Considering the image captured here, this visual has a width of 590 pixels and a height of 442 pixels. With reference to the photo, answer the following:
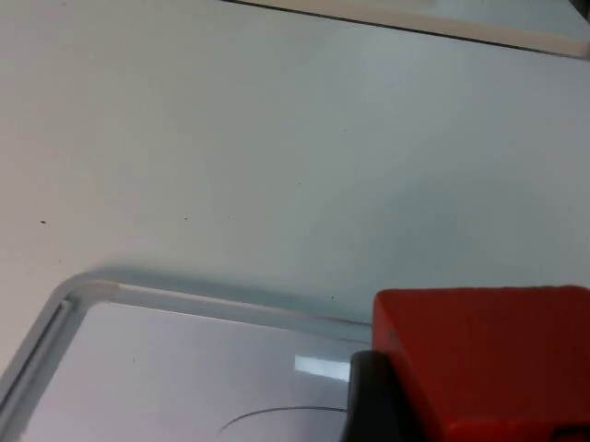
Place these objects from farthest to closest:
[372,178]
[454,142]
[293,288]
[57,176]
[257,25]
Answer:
[257,25], [454,142], [372,178], [57,176], [293,288]

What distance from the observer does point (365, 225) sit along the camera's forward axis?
1.095 feet

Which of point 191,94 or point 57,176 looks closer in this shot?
point 57,176

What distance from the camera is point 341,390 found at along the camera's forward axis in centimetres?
23.5

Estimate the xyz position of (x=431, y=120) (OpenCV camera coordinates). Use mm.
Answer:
(105, -88, 447)

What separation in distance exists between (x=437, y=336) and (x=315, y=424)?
12.2 cm

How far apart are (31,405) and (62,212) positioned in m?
0.128

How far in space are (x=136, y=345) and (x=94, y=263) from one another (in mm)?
64

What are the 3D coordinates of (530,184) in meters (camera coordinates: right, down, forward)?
(0.158, -0.032, 0.387)

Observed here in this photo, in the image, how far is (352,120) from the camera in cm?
43.5

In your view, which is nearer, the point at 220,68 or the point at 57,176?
the point at 57,176

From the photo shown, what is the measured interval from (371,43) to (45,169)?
34.7 centimetres

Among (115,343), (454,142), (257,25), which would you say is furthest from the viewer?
(257,25)

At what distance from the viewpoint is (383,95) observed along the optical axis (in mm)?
474

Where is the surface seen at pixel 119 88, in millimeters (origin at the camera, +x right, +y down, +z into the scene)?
(-136, -108, 433)

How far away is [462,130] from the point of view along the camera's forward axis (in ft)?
1.444

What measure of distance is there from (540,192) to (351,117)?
0.483 ft

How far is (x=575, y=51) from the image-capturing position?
2.489 ft

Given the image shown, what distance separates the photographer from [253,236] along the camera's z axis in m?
0.316

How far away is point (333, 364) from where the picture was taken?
0.245m

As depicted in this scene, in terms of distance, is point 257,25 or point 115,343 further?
point 257,25

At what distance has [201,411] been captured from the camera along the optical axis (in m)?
0.220

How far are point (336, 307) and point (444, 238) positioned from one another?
0.090 meters
